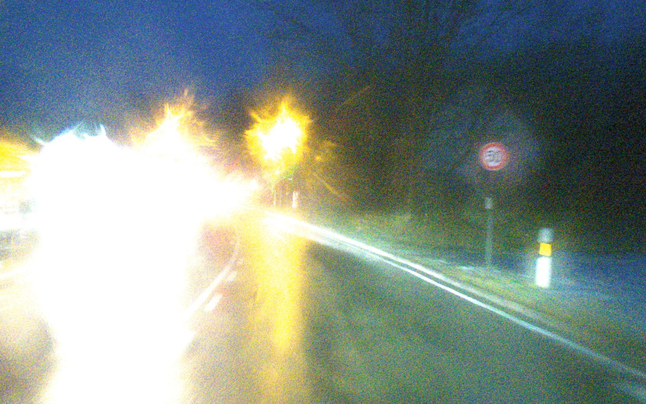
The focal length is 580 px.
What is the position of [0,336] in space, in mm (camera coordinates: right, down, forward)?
(-3598, 1438, 6567)

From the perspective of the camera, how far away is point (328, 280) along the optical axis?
37.2 feet

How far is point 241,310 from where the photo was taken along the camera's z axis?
8.26 metres

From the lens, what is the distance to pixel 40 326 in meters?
7.15

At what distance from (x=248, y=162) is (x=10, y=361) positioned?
65.8 metres

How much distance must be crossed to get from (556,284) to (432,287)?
2.14m

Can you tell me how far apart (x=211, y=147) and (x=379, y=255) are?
41882 millimetres

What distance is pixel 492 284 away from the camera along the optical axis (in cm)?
982

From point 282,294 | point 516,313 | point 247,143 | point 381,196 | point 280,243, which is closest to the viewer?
point 516,313

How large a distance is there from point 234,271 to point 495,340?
7.29 metres

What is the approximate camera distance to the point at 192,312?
8085 mm

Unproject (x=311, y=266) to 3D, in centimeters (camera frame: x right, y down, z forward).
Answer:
(-27, 144, 1379)

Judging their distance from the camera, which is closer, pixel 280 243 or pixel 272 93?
pixel 280 243

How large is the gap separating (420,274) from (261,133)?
59649 millimetres

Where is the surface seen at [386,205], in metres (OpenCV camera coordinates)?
(3.35, 0.19, 30.80)

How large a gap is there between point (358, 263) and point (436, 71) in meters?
12.4

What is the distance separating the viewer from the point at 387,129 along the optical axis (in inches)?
1065

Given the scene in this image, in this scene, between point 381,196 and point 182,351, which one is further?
point 381,196

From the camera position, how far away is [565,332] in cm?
690

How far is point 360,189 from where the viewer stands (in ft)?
95.3

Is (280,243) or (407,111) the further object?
(407,111)

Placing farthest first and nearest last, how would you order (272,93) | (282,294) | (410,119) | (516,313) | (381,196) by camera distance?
1. (272,93)
2. (381,196)
3. (410,119)
4. (282,294)
5. (516,313)

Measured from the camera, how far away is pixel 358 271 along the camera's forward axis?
41.8 ft
